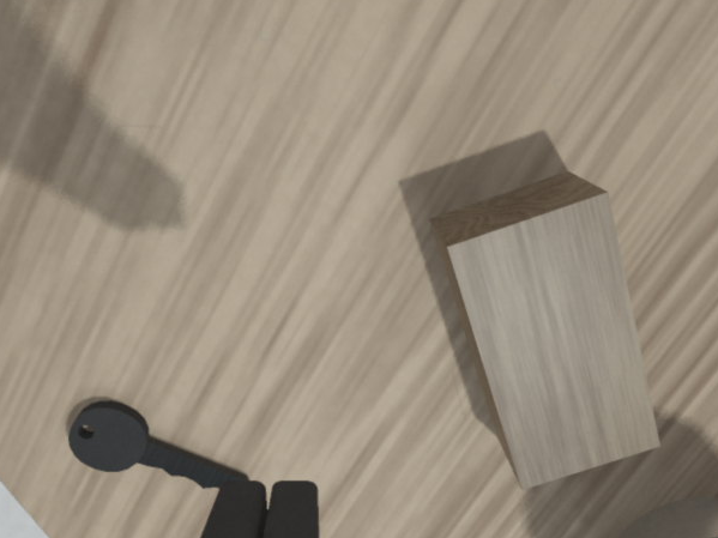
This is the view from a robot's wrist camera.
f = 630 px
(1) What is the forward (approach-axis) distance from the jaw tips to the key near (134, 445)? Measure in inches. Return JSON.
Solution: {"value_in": 2.4}
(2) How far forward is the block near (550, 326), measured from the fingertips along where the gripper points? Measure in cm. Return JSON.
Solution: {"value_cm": 5.0}
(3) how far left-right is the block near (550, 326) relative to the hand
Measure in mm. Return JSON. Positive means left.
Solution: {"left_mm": -54}
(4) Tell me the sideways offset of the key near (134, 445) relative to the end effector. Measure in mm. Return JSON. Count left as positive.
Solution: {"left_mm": 44}
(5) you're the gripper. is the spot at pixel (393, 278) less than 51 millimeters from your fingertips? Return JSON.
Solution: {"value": false}
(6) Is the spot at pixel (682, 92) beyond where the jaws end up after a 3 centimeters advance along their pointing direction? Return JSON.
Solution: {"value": true}
